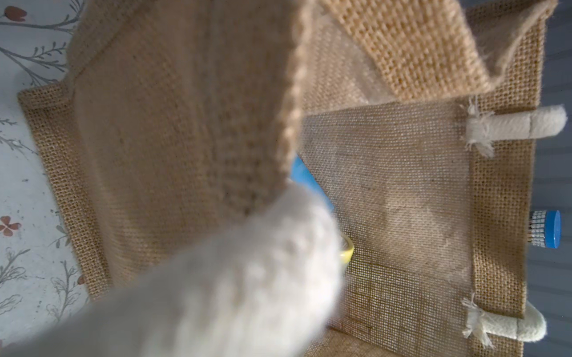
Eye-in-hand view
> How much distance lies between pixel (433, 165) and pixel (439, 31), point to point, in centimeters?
13.5 centimeters
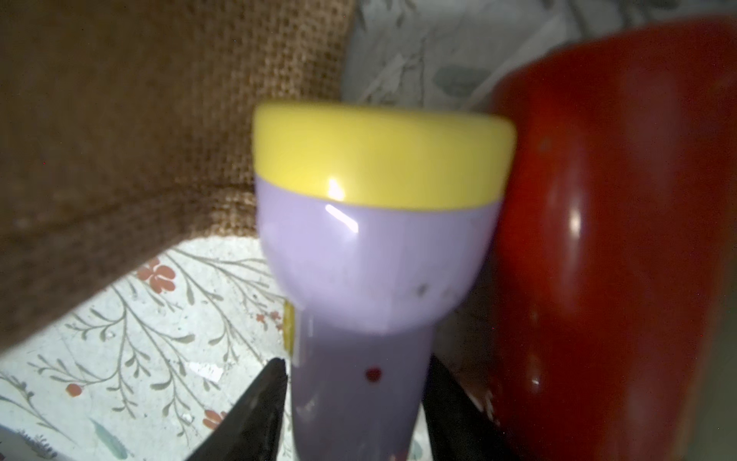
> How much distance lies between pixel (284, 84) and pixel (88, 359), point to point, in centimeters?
14.8 centimeters
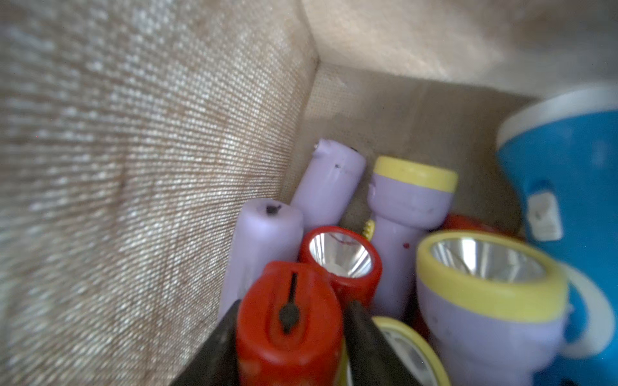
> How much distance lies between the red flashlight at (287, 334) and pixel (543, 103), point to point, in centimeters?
11.8 centimeters
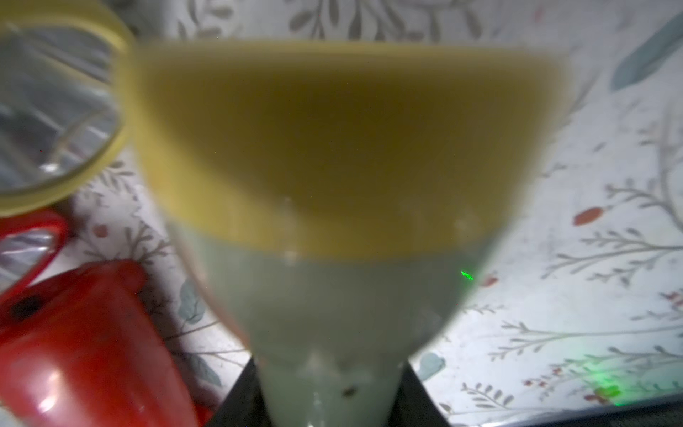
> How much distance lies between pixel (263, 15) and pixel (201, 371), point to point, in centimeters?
14.2 centimeters
